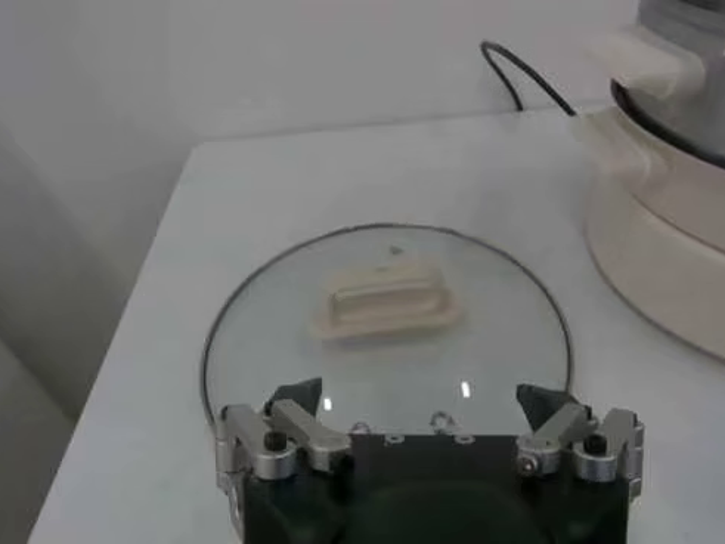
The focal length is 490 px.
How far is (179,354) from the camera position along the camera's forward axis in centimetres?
38.3

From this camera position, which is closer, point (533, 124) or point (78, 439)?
point (78, 439)

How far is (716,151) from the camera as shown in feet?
0.874

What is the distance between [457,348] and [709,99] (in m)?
0.221

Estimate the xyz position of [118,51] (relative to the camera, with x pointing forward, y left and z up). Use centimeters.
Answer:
(57.1, 27.7, 25.1)

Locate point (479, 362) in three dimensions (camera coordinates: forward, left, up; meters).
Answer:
(0.349, -0.085, -0.066)

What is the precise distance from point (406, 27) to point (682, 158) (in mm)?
392

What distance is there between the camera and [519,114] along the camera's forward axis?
25.27 inches

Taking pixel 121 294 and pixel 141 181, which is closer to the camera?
pixel 141 181

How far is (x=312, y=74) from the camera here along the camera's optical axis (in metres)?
0.602

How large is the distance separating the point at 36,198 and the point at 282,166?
1.164ft

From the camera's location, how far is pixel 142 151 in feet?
2.114

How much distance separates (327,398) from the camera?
0.342 metres

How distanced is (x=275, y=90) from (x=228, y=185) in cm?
14.5

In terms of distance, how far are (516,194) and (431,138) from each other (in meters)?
0.153

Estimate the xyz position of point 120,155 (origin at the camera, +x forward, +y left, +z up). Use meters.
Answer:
(0.646, 0.311, 0.149)

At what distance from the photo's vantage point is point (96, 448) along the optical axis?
1.095ft

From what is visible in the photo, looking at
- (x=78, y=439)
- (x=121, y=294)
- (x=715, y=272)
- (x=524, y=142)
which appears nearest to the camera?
(x=715, y=272)

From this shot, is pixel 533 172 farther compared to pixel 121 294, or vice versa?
pixel 121 294

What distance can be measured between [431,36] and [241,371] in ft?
1.487

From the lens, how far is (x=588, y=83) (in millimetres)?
647

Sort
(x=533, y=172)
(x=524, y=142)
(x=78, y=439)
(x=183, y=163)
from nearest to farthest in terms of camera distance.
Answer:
(x=78, y=439), (x=533, y=172), (x=524, y=142), (x=183, y=163)

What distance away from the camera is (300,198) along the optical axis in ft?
1.716
